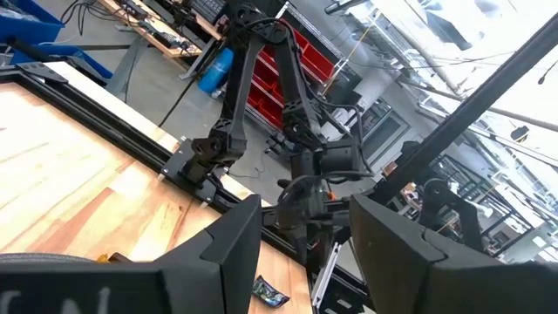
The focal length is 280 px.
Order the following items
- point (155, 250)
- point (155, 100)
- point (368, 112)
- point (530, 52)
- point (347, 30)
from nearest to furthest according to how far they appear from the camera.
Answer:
point (155, 250), point (530, 52), point (155, 100), point (347, 30), point (368, 112)

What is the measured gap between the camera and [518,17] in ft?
9.94

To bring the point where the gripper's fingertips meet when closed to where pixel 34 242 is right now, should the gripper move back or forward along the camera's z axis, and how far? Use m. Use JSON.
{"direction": "forward", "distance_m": 0.224}

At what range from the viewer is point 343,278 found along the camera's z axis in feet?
2.51

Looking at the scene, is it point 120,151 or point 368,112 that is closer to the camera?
point 120,151

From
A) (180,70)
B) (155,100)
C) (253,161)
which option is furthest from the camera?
(180,70)

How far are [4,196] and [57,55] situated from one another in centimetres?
209.7

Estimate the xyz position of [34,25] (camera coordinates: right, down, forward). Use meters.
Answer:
(-1.765, -0.956, 1.999)

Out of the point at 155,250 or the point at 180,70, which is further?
the point at 180,70

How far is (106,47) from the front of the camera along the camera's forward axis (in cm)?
298.3

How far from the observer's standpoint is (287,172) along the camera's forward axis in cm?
401.0

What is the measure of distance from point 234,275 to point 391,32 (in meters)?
5.02

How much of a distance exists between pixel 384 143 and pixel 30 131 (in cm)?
491.2

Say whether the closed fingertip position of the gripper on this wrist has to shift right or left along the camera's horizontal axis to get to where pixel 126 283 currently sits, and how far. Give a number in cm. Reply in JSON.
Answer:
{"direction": "left", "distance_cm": 2.9}

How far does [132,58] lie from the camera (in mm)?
1847

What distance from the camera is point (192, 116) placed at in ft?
10.69

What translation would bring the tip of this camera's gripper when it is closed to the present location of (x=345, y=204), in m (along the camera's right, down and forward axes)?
(0.124, 0.074, 0.476)

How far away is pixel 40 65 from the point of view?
0.57m

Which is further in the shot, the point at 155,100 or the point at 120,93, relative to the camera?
the point at 155,100

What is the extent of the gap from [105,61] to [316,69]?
2.78 metres

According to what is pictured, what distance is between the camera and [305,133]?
503 millimetres

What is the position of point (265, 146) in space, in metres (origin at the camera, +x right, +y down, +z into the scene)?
(-0.235, -0.187, 4.210)

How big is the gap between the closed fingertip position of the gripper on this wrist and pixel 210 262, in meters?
0.06

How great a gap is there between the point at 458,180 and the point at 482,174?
0.35m

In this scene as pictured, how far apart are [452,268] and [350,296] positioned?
2.606 ft

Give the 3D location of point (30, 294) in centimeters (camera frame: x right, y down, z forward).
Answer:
(-3.1, 1.7, 3.5)

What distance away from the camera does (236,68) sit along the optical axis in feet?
1.93
